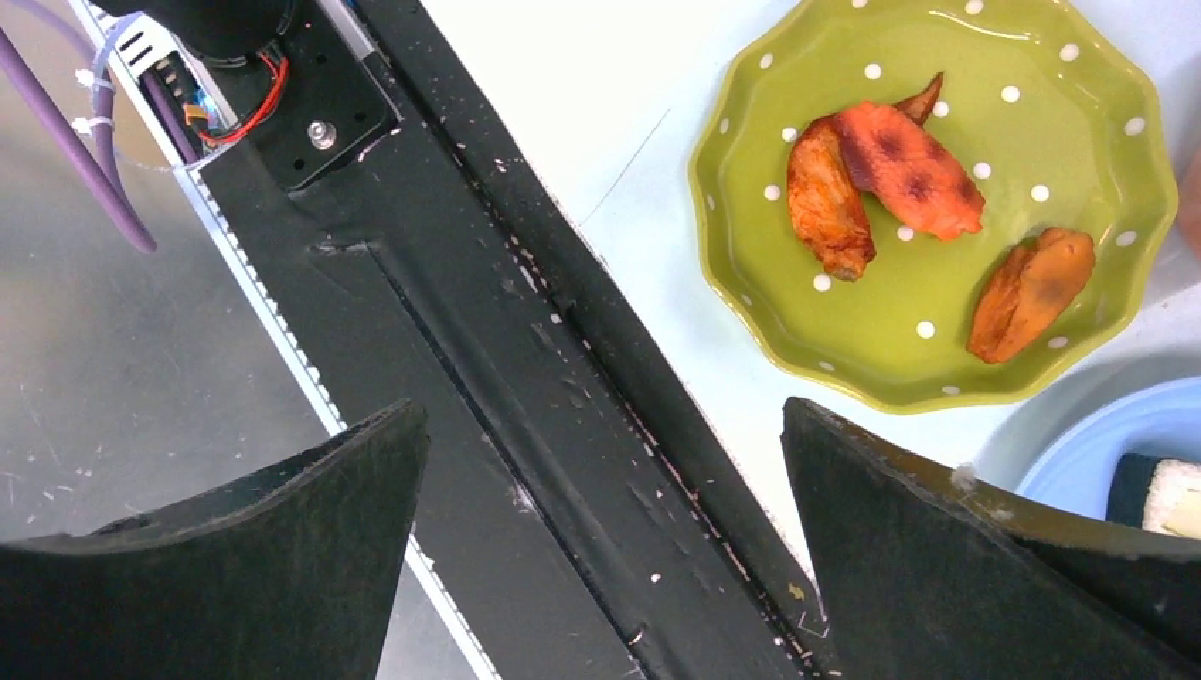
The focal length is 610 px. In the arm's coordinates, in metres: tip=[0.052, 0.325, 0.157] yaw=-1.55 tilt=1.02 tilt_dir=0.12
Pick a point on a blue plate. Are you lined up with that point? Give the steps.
Blue plate: pixel (1149, 424)
Going straight down, the gripper lands at: (655, 416)
Gap right in the image: about 0.208 m
Gap up in the image: about -0.003 m
Image right, in the arm's axes = (cos(yaw), sin(yaw)) = (cos(-1.55), sin(-1.55)) = (0.021, -1.000)
Image up, in the arm's axes = (-sin(yaw), cos(yaw)) = (1.000, 0.021)
Move = gap right * image right + gap up * image up = 0.208 * (0.021, -1.000) + (-0.003) * (1.000, 0.021) = (0.001, -0.208) m
New position = tip + move = (0.052, 0.325) + (0.001, -0.208) = (0.053, 0.117) m
Distance to move = sqrt(0.001^2 + (-0.208)^2) = 0.208 m
Lined up (within 0.02 m)? 0.208 >= 0.02, so no
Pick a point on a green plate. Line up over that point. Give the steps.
Green plate: pixel (1044, 121)
Going straight down, the gripper lands at: (655, 416)
Gap right in the image: about 0.176 m
Gap up in the image: about 0.129 m
Image right, in the arm's axes = (cos(yaw), sin(yaw)) = (cos(-1.55), sin(-1.55)) = (0.021, -1.000)
Image up, in the arm's axes = (-sin(yaw), cos(yaw)) = (1.000, 0.021)
Move = gap right * image right + gap up * image up = 0.176 * (0.021, -1.000) + 0.129 * (1.000, 0.021) = (0.133, -0.173) m
New position = tip + move = (0.052, 0.325) + (0.133, -0.173) = (0.185, 0.152) m
Distance to move = sqrt(0.133^2 + (-0.173)^2) = 0.218 m
Lined up before the move (within 0.02 m)? 0.218 >= 0.02, so no
